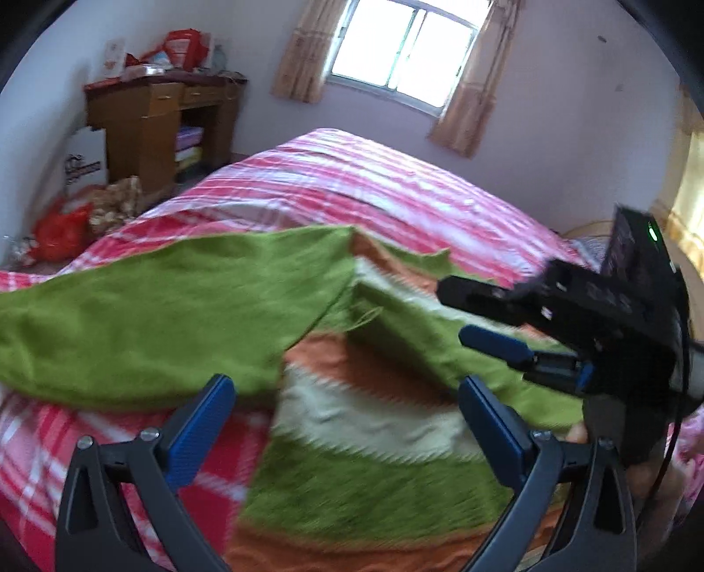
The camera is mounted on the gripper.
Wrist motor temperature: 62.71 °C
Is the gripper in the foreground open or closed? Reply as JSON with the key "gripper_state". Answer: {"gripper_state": "open"}
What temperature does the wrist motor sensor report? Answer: The wrist motor sensor reports 62.71 °C.
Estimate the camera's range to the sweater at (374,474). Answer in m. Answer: about 0.118 metres
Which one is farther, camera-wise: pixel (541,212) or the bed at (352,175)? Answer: pixel (541,212)
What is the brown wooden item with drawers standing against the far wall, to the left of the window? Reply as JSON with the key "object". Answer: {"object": "desk"}
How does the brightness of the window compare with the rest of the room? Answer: The window is much brighter than the rest of the room and looks washed out.
